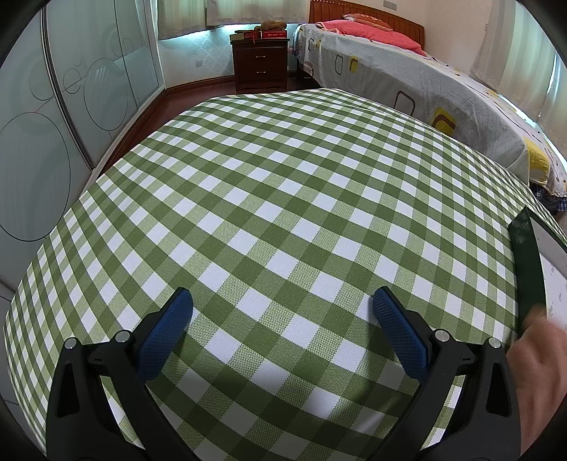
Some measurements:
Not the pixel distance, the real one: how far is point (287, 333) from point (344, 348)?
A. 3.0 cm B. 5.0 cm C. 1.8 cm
A.
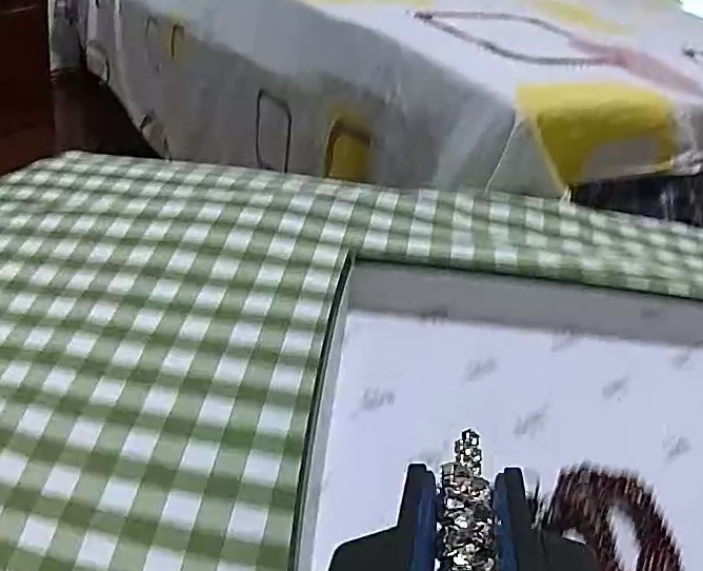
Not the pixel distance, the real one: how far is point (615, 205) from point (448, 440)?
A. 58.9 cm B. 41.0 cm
B.
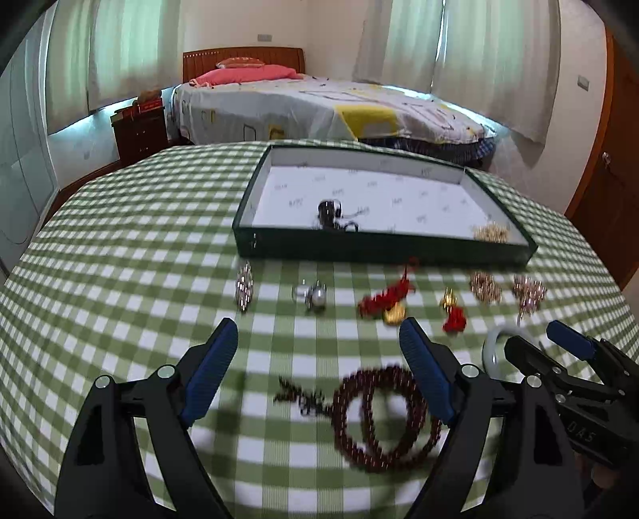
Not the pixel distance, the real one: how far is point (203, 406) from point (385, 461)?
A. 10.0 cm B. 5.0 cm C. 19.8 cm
A.
